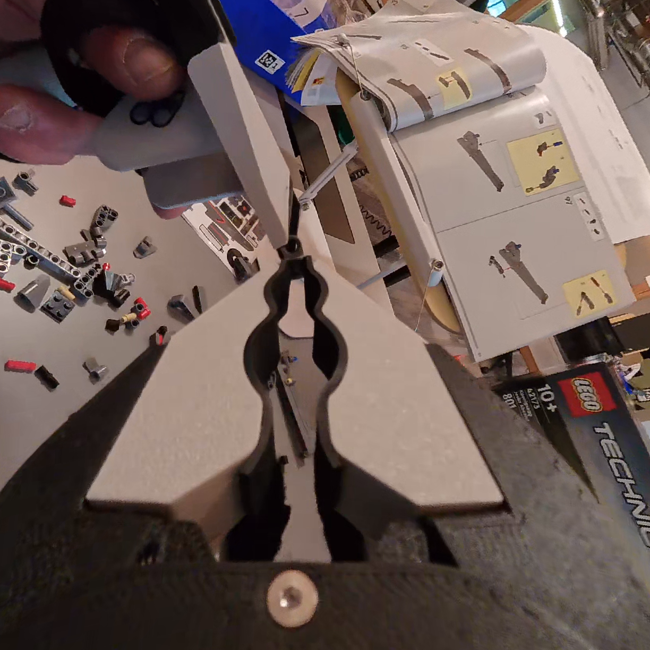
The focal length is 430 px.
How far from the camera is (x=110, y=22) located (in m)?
0.130

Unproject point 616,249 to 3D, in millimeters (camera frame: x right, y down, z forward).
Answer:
(321, -86, 493)

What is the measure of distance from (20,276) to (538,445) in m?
0.313

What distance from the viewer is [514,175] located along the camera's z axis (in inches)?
17.75

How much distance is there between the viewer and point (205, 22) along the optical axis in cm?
12.5

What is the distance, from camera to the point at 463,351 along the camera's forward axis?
343.9cm

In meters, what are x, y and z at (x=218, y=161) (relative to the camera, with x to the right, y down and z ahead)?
(-0.045, -0.069, 0.173)

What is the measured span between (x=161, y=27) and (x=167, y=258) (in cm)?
26.3

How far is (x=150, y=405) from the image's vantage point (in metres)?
0.078

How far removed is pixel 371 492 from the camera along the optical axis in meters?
0.070

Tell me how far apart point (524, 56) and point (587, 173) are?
0.142 meters

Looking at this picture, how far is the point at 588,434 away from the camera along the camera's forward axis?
47.0cm

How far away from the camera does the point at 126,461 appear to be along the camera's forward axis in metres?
0.068

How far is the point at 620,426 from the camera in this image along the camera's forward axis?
1.492ft

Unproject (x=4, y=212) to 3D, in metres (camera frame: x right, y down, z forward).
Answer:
(-0.221, -0.078, 0.276)
